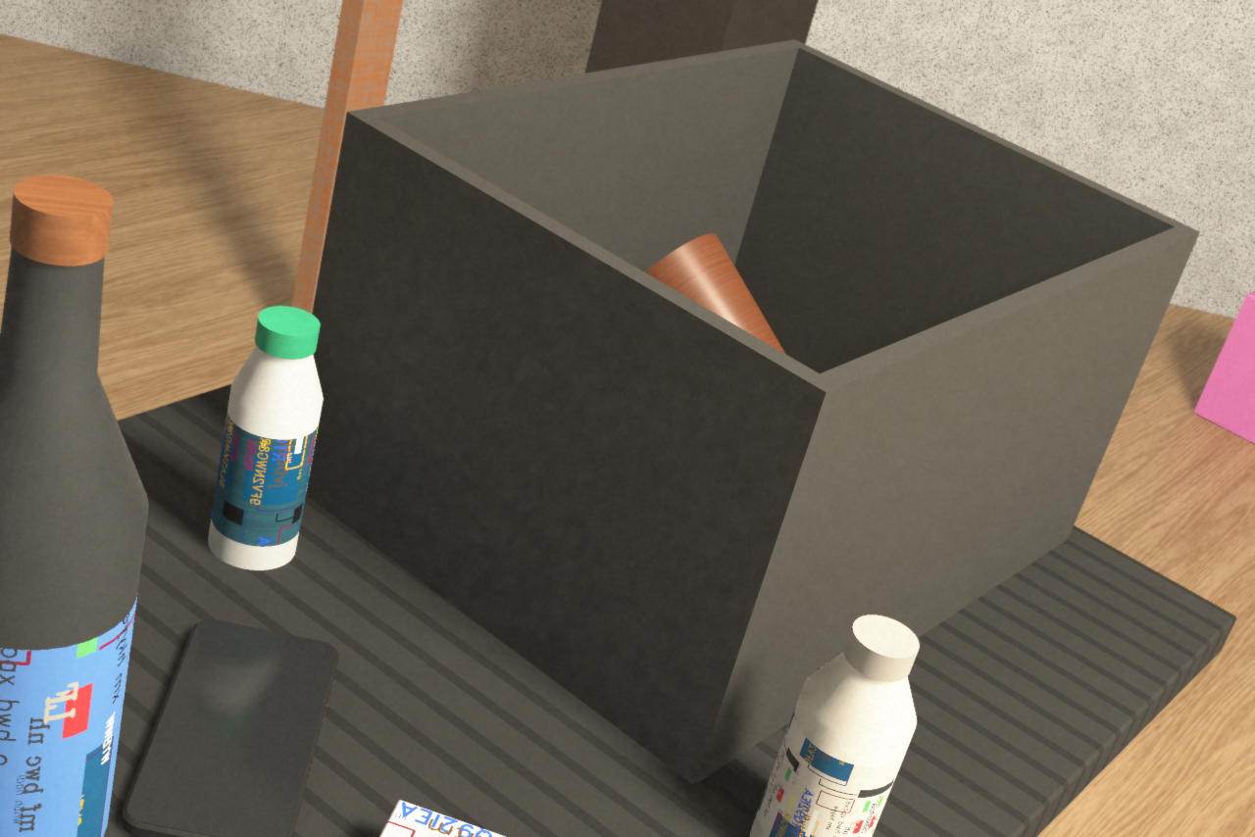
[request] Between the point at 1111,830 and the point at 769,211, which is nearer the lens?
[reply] the point at 769,211
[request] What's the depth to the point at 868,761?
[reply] 0.78 m
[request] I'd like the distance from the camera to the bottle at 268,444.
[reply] 0.89 m
